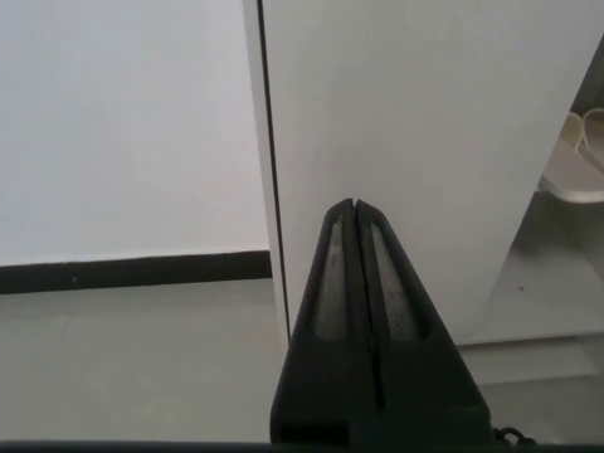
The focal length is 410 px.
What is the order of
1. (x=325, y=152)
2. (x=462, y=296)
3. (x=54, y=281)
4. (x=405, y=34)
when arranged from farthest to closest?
(x=54, y=281) → (x=462, y=296) → (x=325, y=152) → (x=405, y=34)

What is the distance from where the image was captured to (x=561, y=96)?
337 mm

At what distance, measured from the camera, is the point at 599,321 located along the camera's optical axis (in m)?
0.617

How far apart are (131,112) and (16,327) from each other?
1.682 ft

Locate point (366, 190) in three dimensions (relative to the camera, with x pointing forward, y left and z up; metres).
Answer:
(0.387, -0.062, 0.034)

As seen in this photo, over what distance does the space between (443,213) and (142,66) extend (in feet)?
1.560

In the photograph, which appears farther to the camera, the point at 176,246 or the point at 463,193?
the point at 176,246

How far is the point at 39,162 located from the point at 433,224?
2.120ft

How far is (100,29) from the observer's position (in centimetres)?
57.6

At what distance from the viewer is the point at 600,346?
0.681 m

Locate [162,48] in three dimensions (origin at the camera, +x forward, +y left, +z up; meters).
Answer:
(0.595, 0.196, 0.252)

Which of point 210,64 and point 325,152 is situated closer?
point 325,152

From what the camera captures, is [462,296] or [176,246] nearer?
[462,296]

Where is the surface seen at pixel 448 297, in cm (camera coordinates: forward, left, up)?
(51.0, -18.6, -9.0)

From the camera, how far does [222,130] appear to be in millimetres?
680

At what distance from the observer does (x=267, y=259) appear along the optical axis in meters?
0.863

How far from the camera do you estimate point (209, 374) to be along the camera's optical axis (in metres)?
0.745

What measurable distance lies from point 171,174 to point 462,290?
1.678 feet

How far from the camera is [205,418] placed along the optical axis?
69.0 centimetres

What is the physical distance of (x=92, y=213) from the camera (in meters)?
0.775

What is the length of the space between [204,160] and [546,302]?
0.616m

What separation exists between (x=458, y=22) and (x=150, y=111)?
501 mm

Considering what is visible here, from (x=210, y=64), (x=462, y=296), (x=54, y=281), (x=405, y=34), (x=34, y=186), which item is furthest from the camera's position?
(x=54, y=281)
